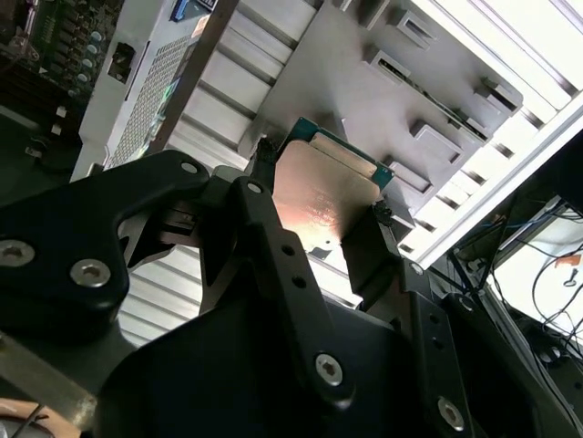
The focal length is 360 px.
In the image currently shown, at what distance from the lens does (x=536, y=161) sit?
39.8cm

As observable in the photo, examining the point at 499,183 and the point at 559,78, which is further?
the point at 499,183

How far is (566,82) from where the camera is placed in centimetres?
35.3

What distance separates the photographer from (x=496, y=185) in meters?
0.418

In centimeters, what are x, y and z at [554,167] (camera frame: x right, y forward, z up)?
(84.0, 113.5, 15.8)

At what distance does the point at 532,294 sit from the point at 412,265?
1701 millimetres

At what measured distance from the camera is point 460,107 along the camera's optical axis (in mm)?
359

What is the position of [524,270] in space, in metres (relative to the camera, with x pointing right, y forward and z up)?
(0.924, 1.411, -0.209)

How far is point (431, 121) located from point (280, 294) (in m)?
0.348

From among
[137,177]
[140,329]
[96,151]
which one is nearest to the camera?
[137,177]

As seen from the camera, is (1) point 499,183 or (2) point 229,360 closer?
(2) point 229,360

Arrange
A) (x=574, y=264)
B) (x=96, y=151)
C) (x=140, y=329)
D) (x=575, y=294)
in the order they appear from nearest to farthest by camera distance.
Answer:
(x=96, y=151)
(x=140, y=329)
(x=574, y=264)
(x=575, y=294)

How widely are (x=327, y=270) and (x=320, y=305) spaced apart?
418 millimetres

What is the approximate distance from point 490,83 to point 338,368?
0.360m

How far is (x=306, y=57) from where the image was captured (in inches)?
13.29

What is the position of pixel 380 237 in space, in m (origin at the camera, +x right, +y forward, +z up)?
(0.033, 0.132, -0.007)

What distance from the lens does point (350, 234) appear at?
0.154 m

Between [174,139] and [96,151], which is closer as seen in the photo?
[96,151]

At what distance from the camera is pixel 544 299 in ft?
4.931

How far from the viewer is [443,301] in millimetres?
111

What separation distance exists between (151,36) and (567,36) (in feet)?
1.202

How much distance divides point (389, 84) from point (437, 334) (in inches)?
12.29

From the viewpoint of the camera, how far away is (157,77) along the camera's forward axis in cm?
24.3
